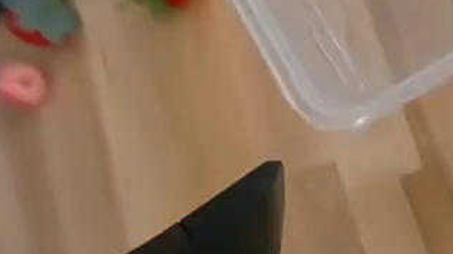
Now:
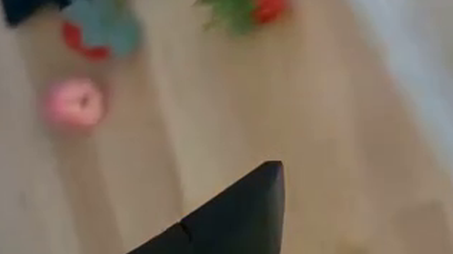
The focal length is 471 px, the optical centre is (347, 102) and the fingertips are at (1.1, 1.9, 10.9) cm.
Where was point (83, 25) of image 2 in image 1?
[22, 12]
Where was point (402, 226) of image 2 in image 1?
[298, 189]
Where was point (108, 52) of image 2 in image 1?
[49, 39]
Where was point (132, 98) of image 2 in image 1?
[71, 80]
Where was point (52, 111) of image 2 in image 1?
out of view
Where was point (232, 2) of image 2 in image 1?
out of view
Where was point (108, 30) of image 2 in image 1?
[47, 19]
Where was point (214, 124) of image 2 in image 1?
[136, 99]
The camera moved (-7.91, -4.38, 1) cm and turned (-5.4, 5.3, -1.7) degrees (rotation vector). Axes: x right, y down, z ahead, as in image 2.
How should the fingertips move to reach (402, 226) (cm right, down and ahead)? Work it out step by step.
Same point in image 1: (298, 189)
Lens distortion: small
Corrected for the turn = (298, 189) rotated by (5.4, -5.3, 1.7) degrees = (252, 142)
Parallax in x = 252 - 402 = -150 px
Pixels from centre = 252 - 347 = -95 px
Depth = (focal length * move right - pixels from centre * move ahead) / parallax = (471 * (-7.91) - (-95) * 1) / (-150) = (-3725.61 - (-95)) / (-150) = -3630.61 / (-150) = 24.2 cm
Right of the camera = (x - centre x) * depth / focal length = (402 - 347) * 24.2 / 471 = 2.8 cm
Down from the camera = (y - centre y) * depth / focal length = (226 - 102) * 24.2 / 471 = 6.4 cm
Offset = (right, down, depth) - fingertips = (2.8, 6.4, 24.2) - (1.1, 1.9, 10.9) = (1.7, 4.5, 13.3) cm
Between the fingers? no
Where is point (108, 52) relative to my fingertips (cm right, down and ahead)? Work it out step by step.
Same point in image 1: (49, 39)
Lens distortion: small
Corrected for the turn = (49, 39) rotated by (5.4, -5.3, 1.7) degrees = (-20, -23)
Parallax in x = -20 - 108 = -128 px
Pixels from centre = -20 - 347 = -367 px
Depth = (focal length * move right - pixels from centre * move ahead) / parallax = (471 * (-7.91) - (-367) * 1) / (-128) = (-3725.61 - (-367)) / (-128) = -3358.61 / (-128) = 26.2 cm
Right of the camera = (x - centre x) * depth / focal length = (108 - 347) * 26.2 / 471 = -13.3 cm
Down from the camera = (y - centre y) * depth / focal length = (52 - 102) * 26.2 / 471 = -2.8 cm
Offset = (right, down, depth) - fingertips = (-13.3, -2.8, 26.2) - (1.1, 1.9, 10.9) = (-14.4, -4.7, 15.3) cm
Between the fingers? no
